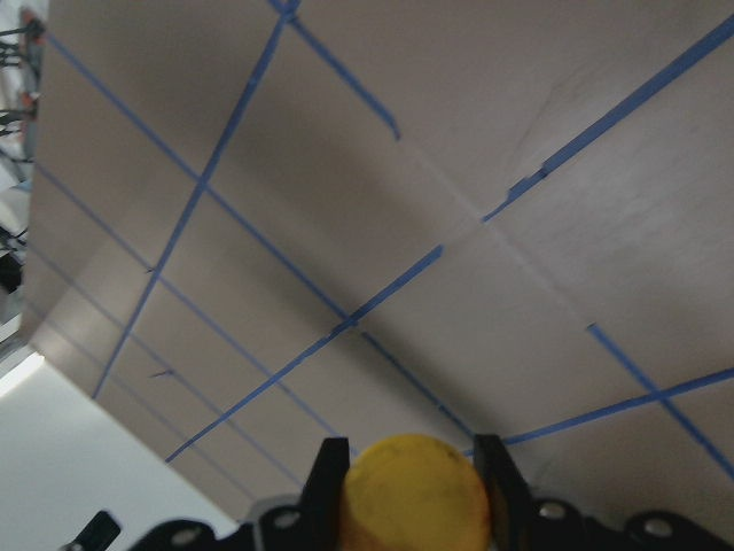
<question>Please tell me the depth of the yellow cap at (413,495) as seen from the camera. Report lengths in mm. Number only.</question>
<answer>128</answer>
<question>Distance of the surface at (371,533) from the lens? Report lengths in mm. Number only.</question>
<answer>124</answer>
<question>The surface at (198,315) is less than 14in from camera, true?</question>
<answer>No</answer>
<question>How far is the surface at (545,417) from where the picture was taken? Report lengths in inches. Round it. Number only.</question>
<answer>23</answer>
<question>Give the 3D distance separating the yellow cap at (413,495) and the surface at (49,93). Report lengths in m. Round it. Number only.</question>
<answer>0.73</answer>
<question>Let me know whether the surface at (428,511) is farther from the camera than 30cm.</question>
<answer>No</answer>
